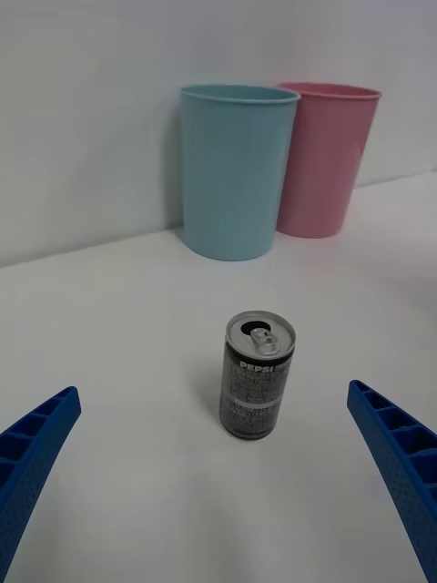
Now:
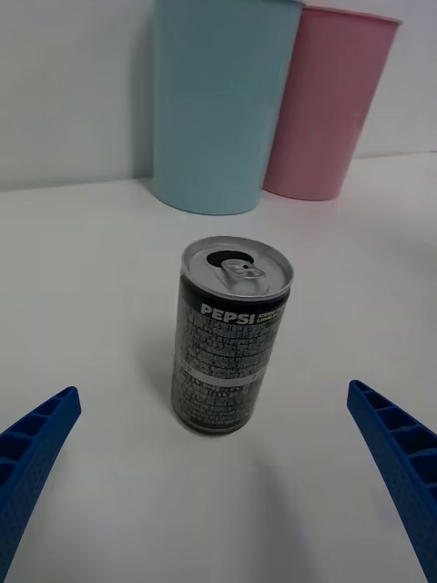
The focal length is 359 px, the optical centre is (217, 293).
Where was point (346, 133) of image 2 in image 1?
[343, 182]
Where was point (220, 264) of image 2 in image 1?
[250, 333]
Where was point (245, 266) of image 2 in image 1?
[265, 333]
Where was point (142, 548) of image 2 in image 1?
[211, 511]
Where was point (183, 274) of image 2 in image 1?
[227, 342]
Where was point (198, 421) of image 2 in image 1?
[239, 431]
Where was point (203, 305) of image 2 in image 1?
[241, 362]
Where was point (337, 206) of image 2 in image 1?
[339, 241]
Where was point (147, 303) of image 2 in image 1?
[193, 344]
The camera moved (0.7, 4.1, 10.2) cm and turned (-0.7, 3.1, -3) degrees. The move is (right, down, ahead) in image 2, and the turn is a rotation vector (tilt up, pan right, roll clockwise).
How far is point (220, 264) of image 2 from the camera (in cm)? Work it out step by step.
Same point in image 1: (250, 333)
Lens distortion: small
Without the rotation = (250, 333) rotated by (0.7, -3.1, 3) degrees = (228, 330)
Shift in y = 330 − 264 = 66 px
Pixels from centre = 330 − 293 = 37 px
Depth = (focal length × move down − pixels from centre × move ahead) ÷ shift = (359 × 4.1 − 37 × 10.2) ÷ 66 = (1471.9 − 377.4) ÷ 66 = 1094.5 ÷ 66 = 16.6 cm
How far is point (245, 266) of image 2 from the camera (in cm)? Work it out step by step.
Same point in image 1: (265, 333)
Lens distortion: small
Without the rotation = (265, 333) rotated by (0.7, -3.1, 3) degrees = (243, 330)
Shift in y = 330 − 266 = 64 px
Pixels from centre = 330 − 293 = 37 px
Depth = (focal length × move down − pixels from centre × move ahead) ÷ shift = (359 × 4.1 − 37 × 10.2) ÷ 64 = (1471.9 − 377.4) ÷ 64 = 1094.5 ÷ 64 = 17.1 cm
